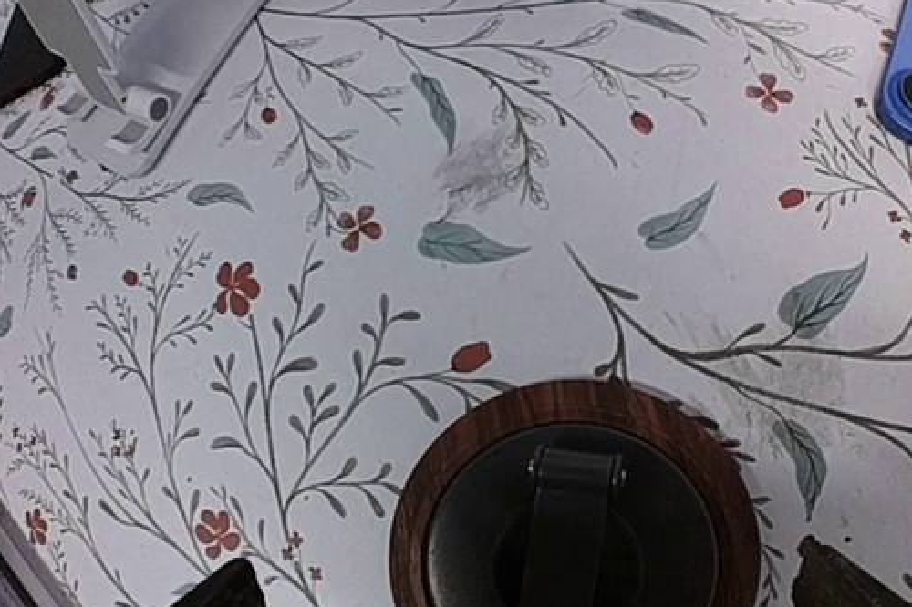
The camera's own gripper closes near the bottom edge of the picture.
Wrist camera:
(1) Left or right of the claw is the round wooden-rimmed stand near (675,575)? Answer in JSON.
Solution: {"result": "right"}
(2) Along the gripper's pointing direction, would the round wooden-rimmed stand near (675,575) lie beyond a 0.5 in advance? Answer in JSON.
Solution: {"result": true}
